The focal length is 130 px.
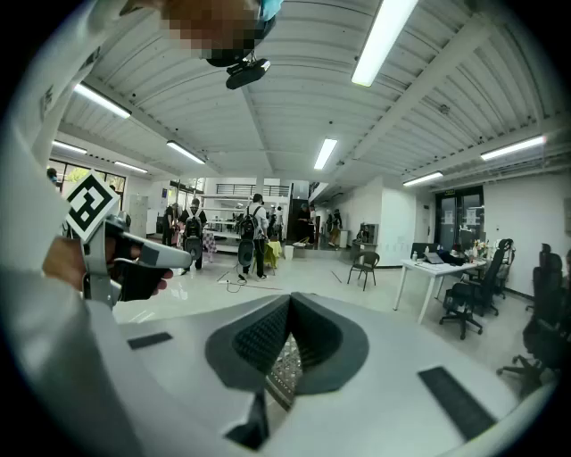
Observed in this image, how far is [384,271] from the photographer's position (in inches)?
121.99

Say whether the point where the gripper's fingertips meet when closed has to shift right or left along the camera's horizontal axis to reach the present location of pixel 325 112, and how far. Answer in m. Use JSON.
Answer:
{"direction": "right", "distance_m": 0.539}

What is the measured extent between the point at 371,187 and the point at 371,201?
1.449 feet

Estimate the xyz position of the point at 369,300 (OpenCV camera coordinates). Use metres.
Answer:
(1.276, 1.185, 1.835)

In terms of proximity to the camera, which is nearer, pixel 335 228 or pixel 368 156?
pixel 368 156

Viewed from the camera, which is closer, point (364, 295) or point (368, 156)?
point (364, 295)

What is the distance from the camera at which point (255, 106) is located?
1615 mm

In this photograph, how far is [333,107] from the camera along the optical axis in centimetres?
154.8

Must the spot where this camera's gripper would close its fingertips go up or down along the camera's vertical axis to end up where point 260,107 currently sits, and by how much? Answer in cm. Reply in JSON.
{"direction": "up", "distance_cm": 189.5}

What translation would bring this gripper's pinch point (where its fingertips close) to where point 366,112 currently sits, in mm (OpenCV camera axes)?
(1134, -1776, 1378)

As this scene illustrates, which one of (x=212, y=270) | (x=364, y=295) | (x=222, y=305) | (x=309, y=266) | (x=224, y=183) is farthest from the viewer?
(x=224, y=183)

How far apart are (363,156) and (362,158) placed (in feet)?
0.232

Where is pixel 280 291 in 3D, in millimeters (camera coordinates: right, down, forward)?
(-171, 1076, 2117)

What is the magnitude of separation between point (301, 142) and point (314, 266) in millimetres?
3054

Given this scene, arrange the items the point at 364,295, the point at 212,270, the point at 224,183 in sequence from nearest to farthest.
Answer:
1. the point at 364,295
2. the point at 212,270
3. the point at 224,183

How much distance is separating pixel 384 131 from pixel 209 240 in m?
4.209

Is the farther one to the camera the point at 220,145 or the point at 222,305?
the point at 220,145

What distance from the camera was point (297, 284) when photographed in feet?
7.975

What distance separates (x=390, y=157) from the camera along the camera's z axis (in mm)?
2490

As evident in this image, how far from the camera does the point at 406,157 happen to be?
229.7 centimetres

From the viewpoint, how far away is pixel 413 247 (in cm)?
149.2

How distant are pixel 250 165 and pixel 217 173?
1.341m

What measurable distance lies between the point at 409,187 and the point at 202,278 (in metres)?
5.859

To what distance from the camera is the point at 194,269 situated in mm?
2544

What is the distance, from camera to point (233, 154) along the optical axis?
10.432 ft

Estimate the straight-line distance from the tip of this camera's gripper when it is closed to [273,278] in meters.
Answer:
2.703

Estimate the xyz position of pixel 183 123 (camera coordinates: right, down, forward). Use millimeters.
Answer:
(-2034, -1961, 1757)
